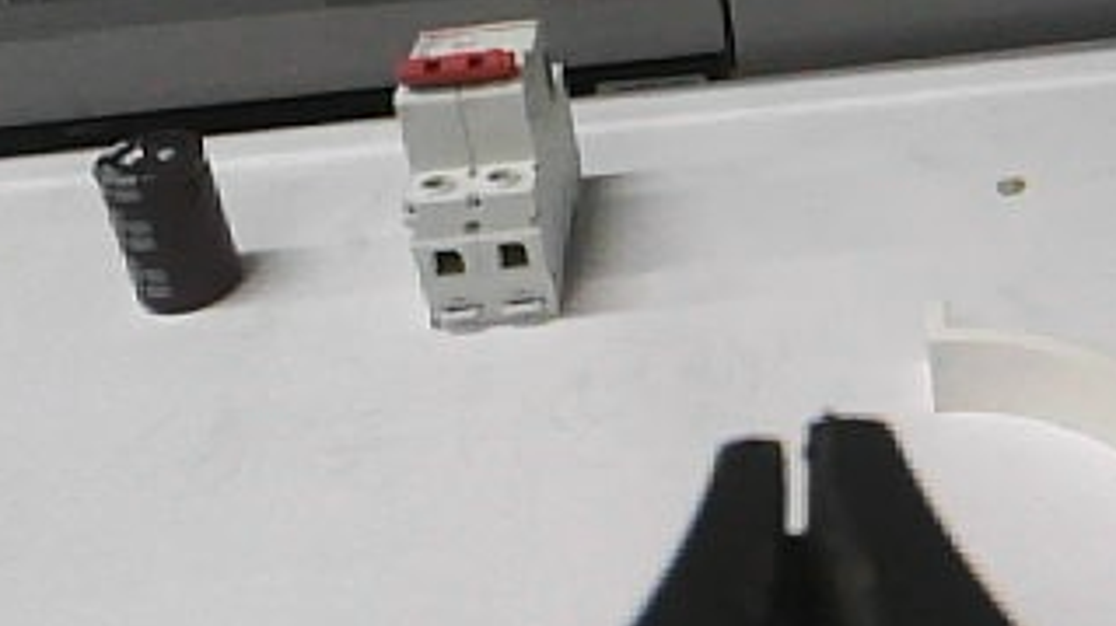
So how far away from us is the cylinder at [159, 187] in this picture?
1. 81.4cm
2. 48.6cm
2
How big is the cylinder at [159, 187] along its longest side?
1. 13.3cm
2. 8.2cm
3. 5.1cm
3
